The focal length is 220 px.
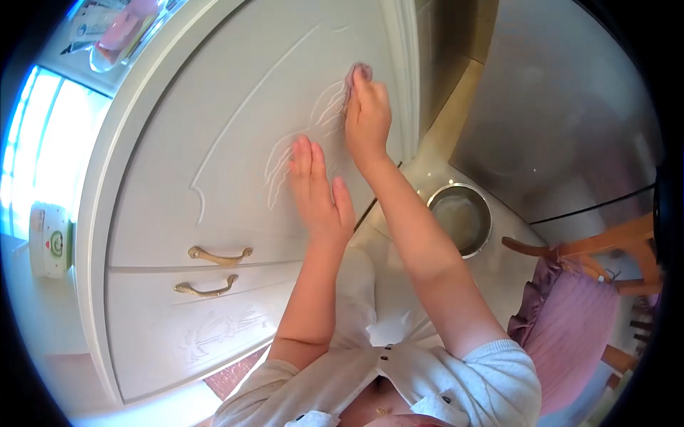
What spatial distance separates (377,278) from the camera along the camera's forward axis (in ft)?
2.684

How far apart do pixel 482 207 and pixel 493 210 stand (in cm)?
9.3

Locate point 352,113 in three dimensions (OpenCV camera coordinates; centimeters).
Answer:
(2.3, -14.2, 28.2)

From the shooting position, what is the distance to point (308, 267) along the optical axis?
32.8 centimetres

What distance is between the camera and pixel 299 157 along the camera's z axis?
0.850 ft

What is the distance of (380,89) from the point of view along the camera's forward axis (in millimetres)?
270

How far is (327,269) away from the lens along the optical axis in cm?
32.3

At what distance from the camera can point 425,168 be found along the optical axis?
2.634 ft

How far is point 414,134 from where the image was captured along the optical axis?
2.091 ft

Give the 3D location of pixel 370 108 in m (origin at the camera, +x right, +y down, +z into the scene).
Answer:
(0.046, -0.146, 0.270)

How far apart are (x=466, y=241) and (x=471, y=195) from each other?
170 mm

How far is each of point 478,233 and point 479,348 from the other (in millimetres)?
611

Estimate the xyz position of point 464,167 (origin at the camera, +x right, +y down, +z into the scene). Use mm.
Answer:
(503, -189, 744)

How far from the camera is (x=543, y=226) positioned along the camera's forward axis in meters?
0.622

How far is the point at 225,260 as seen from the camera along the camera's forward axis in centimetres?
26.5
